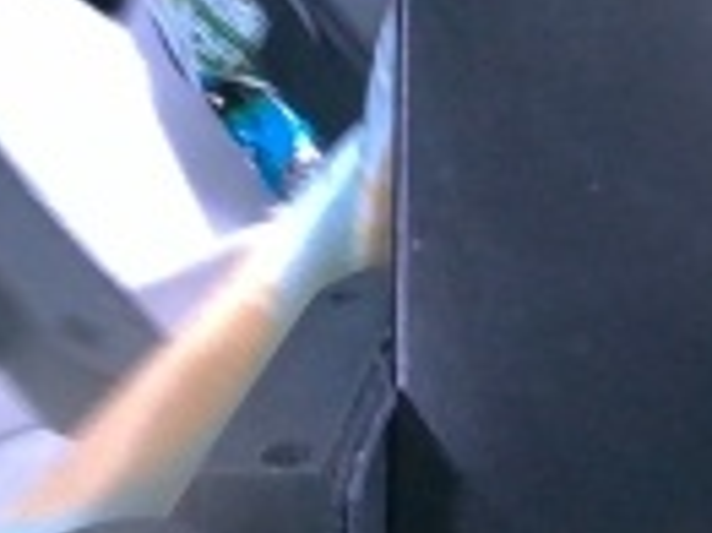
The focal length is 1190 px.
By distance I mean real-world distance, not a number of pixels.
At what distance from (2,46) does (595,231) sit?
309 mm

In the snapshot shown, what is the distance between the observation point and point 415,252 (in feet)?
0.282

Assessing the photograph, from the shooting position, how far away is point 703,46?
0.083 meters

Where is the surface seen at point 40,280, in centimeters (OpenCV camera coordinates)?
(-3.2, 0.1, 13.3)

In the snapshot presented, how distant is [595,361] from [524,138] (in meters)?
0.017

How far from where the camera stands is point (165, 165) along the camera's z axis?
12.58 inches

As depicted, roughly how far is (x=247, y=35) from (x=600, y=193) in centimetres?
19.5

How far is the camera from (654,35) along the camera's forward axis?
0.084m

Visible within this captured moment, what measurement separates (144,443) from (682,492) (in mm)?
58

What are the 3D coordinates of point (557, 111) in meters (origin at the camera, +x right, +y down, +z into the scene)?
(0.015, -0.011, 0.085)

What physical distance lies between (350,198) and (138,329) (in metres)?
0.028

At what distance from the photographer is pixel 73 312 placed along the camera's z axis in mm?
132

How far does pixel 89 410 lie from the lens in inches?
5.31

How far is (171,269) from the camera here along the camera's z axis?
0.812ft

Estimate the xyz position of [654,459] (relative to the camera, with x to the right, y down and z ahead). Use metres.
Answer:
(0.022, 0.014, 0.084)

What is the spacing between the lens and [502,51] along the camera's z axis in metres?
0.085

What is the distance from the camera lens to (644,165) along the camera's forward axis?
0.084 metres

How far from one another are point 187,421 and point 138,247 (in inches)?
7.17
